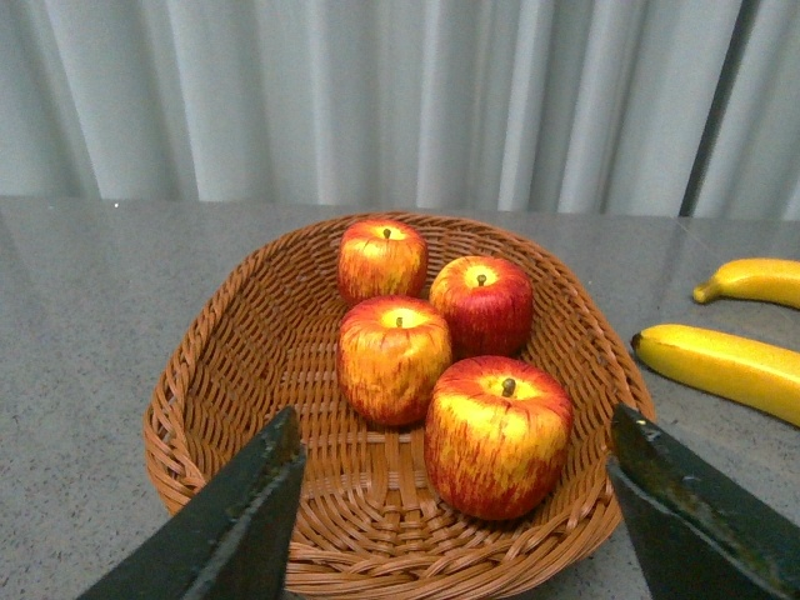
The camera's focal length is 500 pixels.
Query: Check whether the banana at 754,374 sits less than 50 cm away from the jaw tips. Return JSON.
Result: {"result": true}
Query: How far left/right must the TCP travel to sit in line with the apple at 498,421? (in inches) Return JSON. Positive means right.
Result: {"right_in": 1.2}
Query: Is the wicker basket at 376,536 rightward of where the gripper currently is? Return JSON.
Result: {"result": false}
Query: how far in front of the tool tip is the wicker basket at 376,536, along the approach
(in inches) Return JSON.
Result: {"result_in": 2.6}
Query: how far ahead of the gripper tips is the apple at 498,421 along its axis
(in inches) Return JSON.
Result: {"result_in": 2.9}
